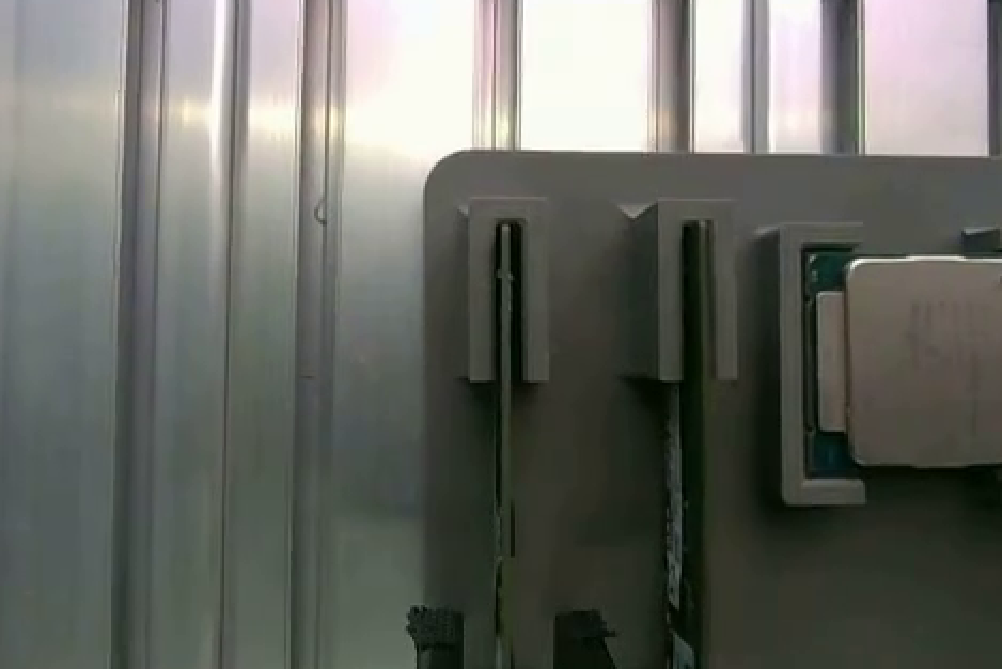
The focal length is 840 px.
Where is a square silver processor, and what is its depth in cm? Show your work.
Pixel: (936, 338)
Edge pixels: (937, 257), (937, 467)
Size in pixels = 467 - 257 = 210 px
Actual size ~ 4.3 cm
Distance from the camera = focal length * actual size / size in pixels = 840 * 4.3 / 210 = 17.2 cm
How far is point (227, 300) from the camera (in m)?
0.19
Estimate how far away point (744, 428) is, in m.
0.18
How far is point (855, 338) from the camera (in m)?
0.17
